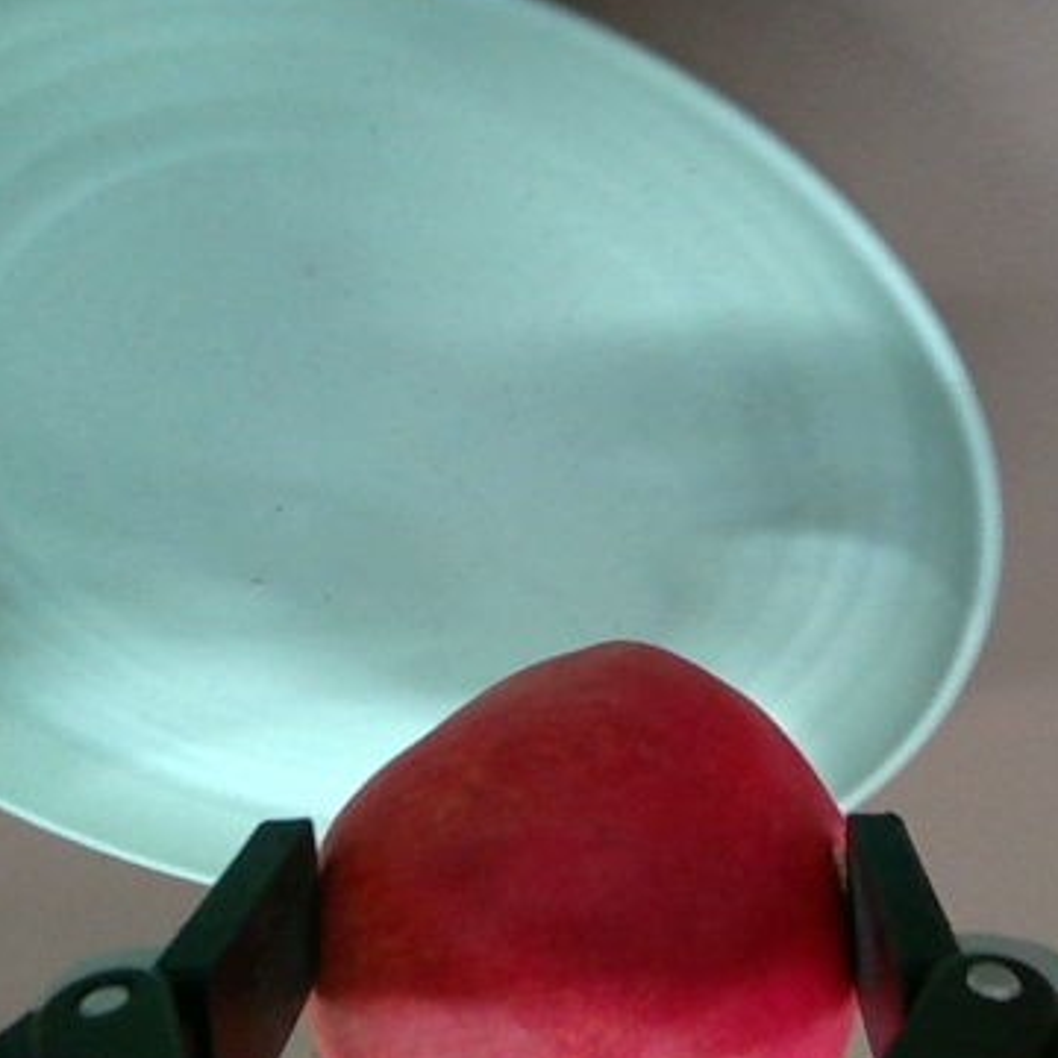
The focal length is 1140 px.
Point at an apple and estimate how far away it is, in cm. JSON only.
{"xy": [586, 897], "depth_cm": 12.6}
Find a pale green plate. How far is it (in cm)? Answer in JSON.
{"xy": [254, 339], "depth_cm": 19.1}
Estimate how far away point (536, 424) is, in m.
0.20
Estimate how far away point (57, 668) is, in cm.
24.3
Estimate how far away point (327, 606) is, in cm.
23.4
